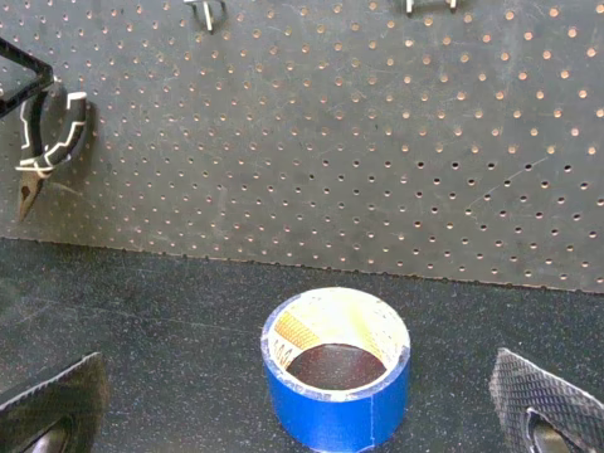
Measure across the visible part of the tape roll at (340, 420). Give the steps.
Actual span ~ 8.1 cm
Edge pixels: (266, 369), (408, 369)
Apparent span = 408 - 266 = 142 px
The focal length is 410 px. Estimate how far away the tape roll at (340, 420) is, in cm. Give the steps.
Distance from the camera = focal length * actual span / apparent span = 410 * 8.1 / 142 = 23.4 cm
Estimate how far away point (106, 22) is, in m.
0.356
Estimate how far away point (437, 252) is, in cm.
35.9
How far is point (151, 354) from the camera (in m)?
0.320
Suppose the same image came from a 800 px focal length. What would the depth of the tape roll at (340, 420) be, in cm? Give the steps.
Distance from the camera = focal length * actual span / apparent span = 800 * 8.1 / 142 = 45.6 cm
